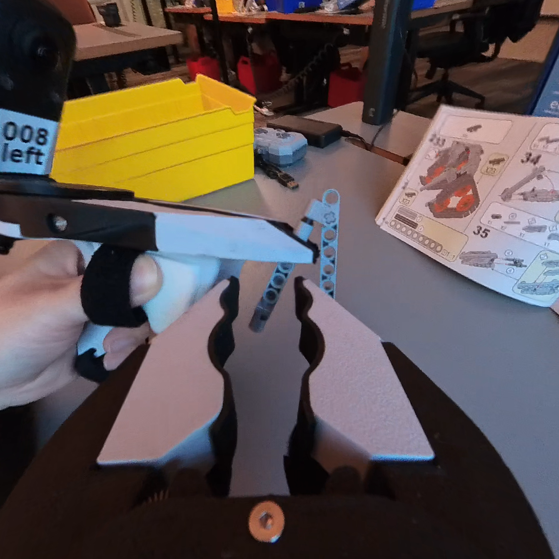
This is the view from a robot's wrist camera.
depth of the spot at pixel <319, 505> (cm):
4.9
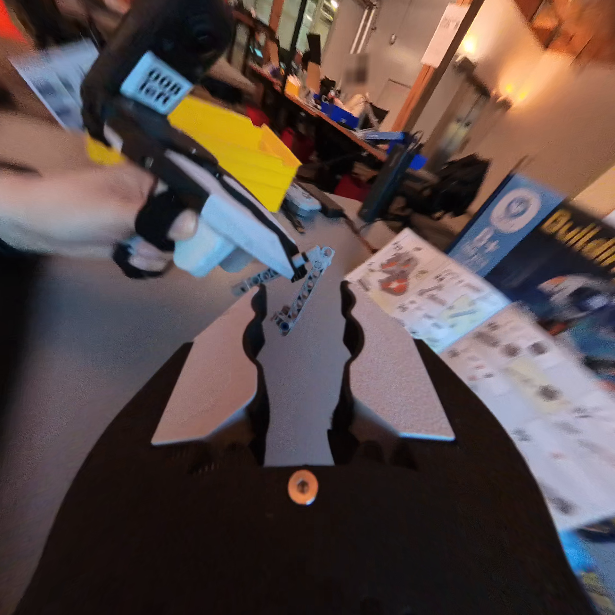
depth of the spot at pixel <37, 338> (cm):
19.1
